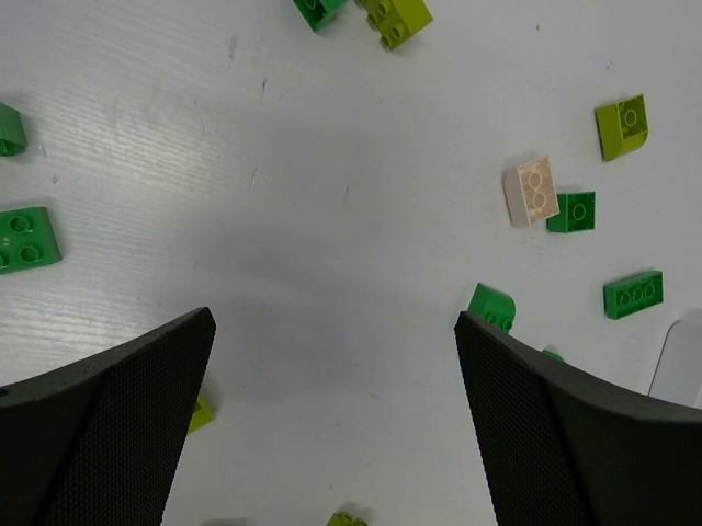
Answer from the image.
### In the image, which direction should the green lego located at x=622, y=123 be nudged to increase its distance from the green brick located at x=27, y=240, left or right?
right

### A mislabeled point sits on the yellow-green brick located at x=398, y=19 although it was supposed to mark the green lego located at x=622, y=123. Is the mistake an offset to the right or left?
left

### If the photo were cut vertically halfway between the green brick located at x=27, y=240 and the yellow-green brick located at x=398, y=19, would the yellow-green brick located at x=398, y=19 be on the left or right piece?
right

